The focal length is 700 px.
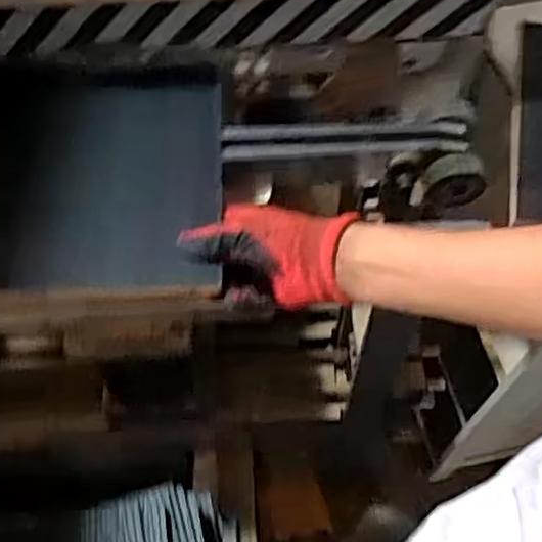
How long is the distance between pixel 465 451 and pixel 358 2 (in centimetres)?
95.6

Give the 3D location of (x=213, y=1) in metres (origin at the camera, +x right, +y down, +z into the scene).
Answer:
(-0.053, -0.244, 0.651)

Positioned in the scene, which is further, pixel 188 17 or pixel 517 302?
pixel 188 17

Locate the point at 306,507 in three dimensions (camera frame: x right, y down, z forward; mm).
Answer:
(69, 460, 1341)

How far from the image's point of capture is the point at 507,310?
479 millimetres

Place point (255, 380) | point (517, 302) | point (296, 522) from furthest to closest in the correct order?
1. point (296, 522)
2. point (255, 380)
3. point (517, 302)

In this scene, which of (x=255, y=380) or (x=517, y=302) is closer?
(x=517, y=302)

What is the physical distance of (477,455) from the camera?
134.4 cm

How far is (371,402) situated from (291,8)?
2.936 feet

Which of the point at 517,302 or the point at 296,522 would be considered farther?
the point at 296,522

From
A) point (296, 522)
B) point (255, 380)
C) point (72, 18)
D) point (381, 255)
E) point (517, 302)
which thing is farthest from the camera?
point (296, 522)

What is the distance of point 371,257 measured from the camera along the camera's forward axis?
522 millimetres

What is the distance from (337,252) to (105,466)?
2.641 feet

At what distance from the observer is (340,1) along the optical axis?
65.3cm

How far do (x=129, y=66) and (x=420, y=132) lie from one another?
0.972 feet

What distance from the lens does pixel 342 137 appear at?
695mm

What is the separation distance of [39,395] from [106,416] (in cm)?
10.2

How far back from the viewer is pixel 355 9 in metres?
0.660

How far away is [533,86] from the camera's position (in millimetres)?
778

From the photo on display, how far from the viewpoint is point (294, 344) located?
3.408 feet

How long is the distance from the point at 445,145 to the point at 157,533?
0.487 m

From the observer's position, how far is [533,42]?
0.798m

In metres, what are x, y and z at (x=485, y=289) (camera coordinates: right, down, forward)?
(0.146, 0.013, 0.482)
